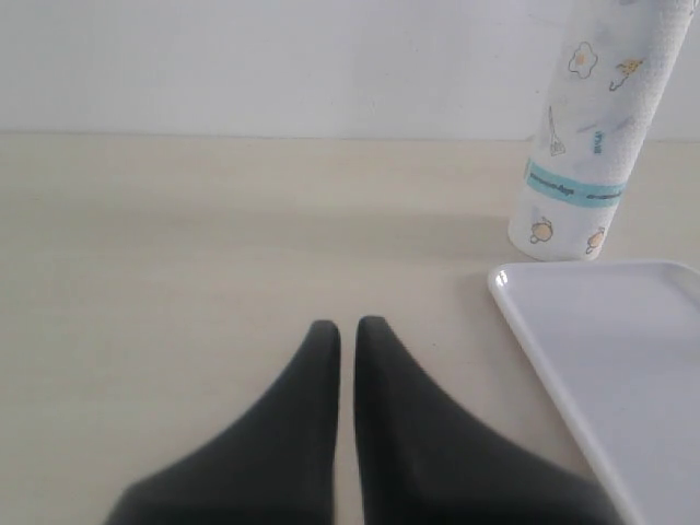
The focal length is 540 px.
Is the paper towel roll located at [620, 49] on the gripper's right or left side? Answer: Going by the photo, right.
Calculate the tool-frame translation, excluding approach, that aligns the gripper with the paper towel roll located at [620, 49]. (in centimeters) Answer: Move the gripper 18.9 centimeters right and 6.2 centimeters up.
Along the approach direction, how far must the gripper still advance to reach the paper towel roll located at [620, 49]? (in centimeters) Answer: Around 30.2 centimeters forward.
